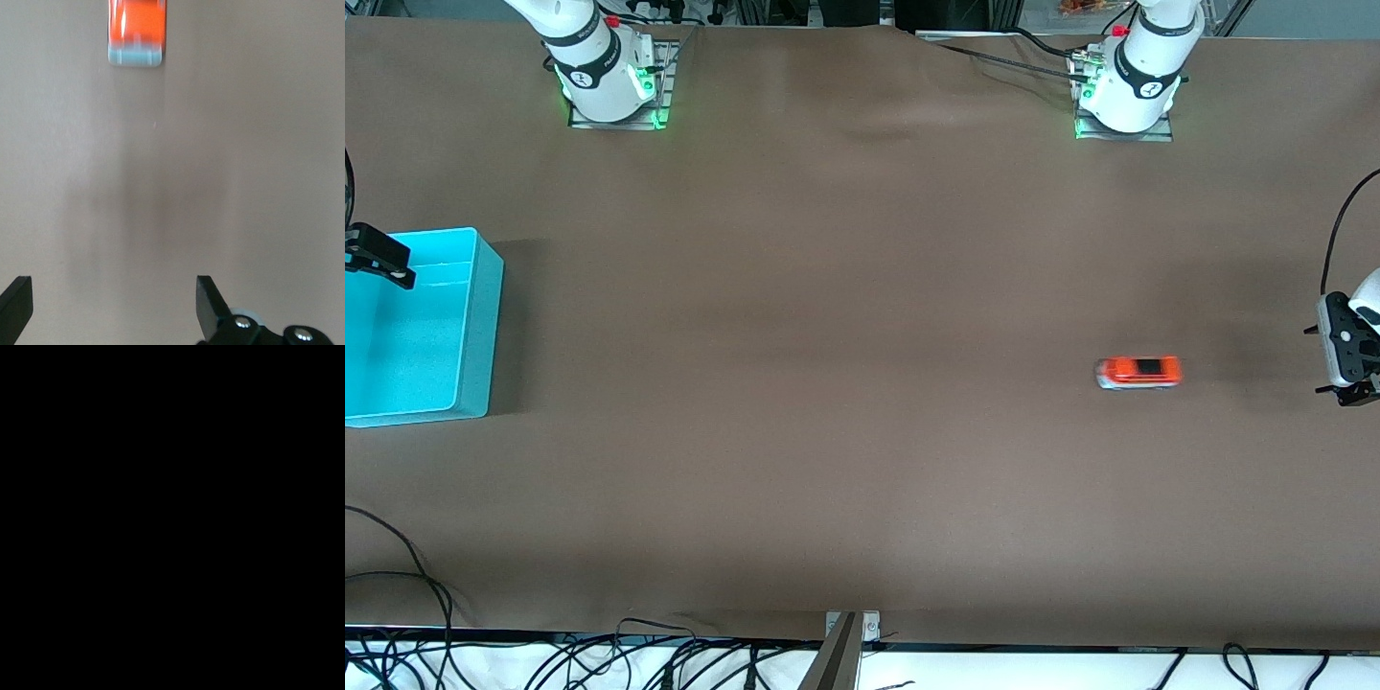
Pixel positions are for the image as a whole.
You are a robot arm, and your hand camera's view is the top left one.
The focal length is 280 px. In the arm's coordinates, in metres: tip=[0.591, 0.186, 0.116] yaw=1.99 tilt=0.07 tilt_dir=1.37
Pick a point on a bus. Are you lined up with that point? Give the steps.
Bus: at (137, 32)
Spot straight below the gripper: (115, 222)
Offset right in the image: about 0.024 m
Offset up in the image: about 0.177 m
Image right, in the arm's axes = (cos(yaw), sin(yaw)) = (cos(1.99), sin(1.99)) = (-0.407, 0.913)
Image up, in the arm's axes = (-sin(yaw), cos(yaw)) = (-0.913, -0.407)
Move = offset right * image right + offset up * image up = 0.024 * (-0.407, 0.913) + 0.177 * (-0.913, -0.407) = (-0.171, -0.050) m
Target = tip + move = (0.591, 0.186) + (-0.171, -0.050) = (0.420, 0.136) m
Distance to move = sqrt((-0.171)^2 + (-0.050)^2) = 0.178 m
Lined up (within 0.02 m)? 0.178 >= 0.02, so no
